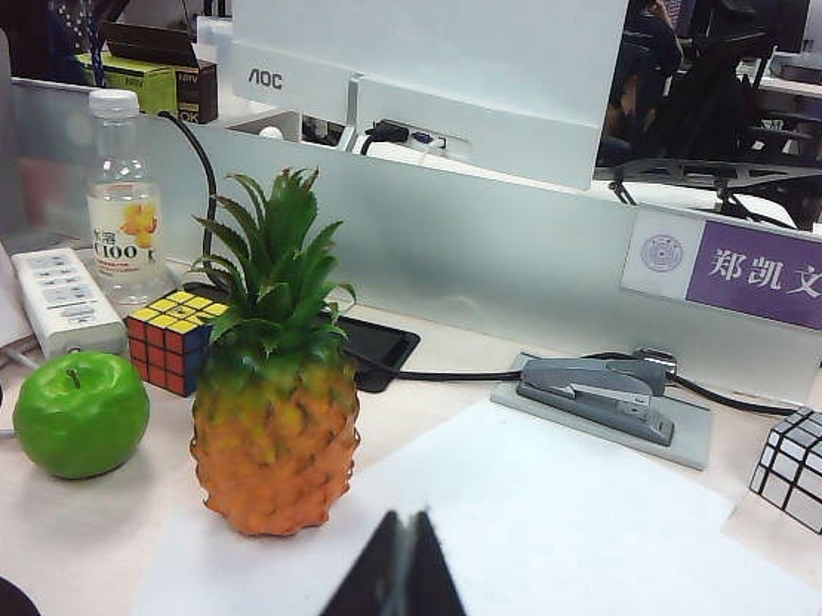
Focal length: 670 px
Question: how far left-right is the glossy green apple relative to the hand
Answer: left by 9.3 inches

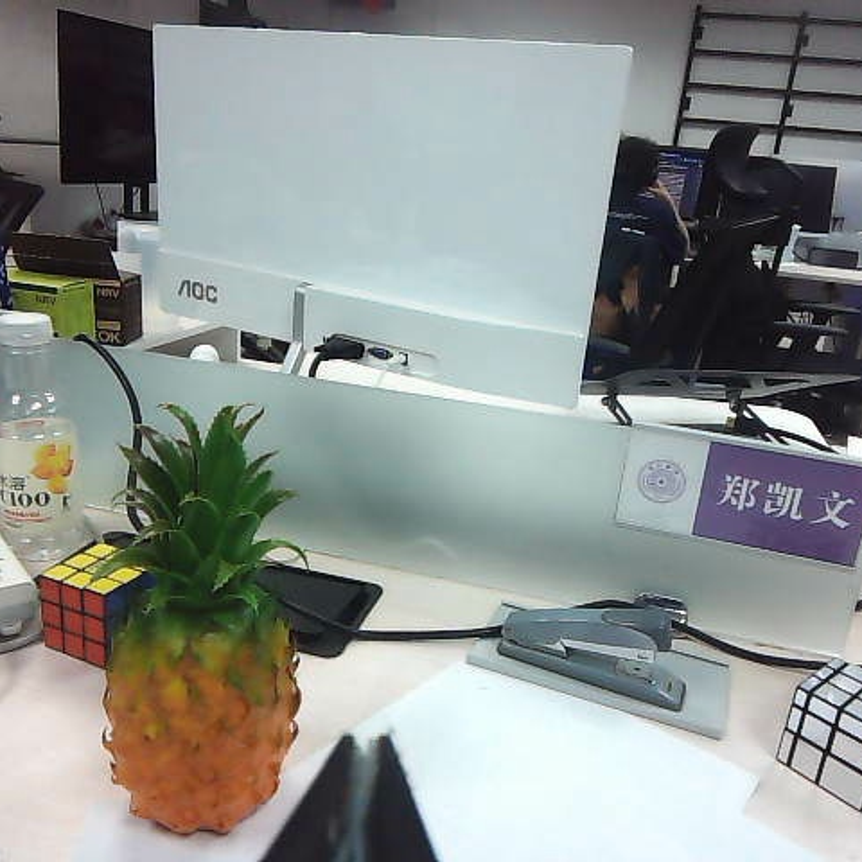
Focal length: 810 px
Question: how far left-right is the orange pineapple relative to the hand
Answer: left by 4.3 inches

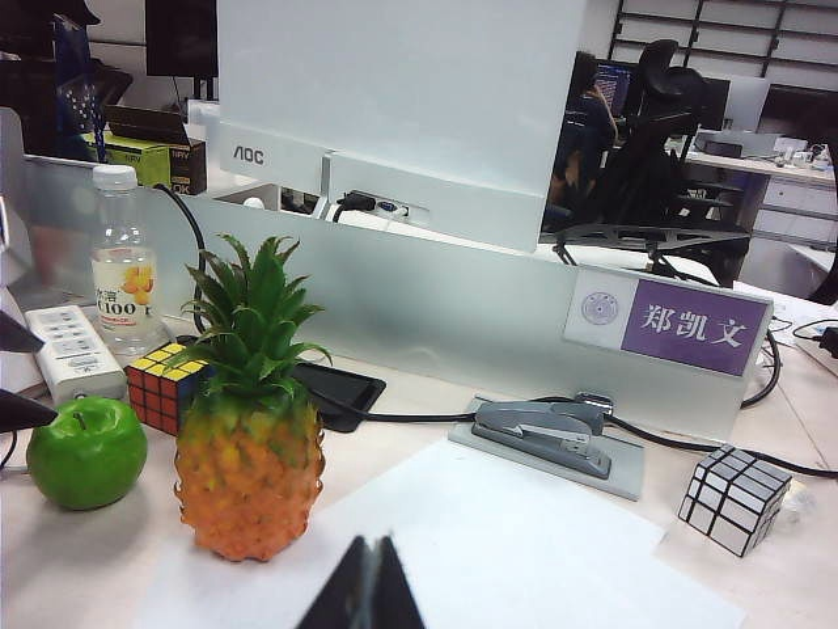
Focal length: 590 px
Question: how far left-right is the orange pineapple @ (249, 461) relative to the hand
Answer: left by 4.3 inches

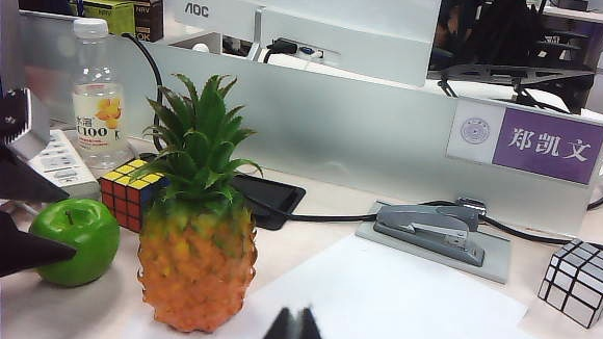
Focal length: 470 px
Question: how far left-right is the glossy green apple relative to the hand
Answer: left by 9.1 inches

